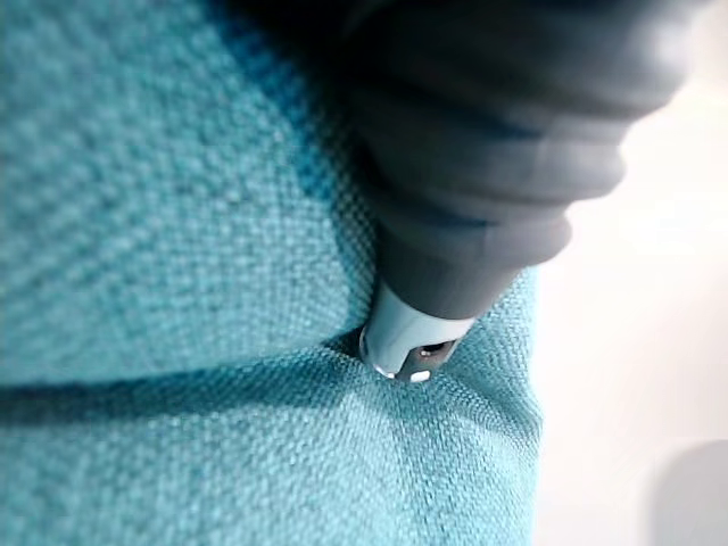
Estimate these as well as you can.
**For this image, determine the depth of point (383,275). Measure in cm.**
It's 8.3 cm away.

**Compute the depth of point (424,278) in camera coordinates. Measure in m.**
It's 0.075 m away.

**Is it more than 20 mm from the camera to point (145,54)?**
yes

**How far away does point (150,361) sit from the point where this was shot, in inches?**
Somewhere near 2.5 in.

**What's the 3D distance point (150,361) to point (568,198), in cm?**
My estimate is 8.2 cm.

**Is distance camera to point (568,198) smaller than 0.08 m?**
yes

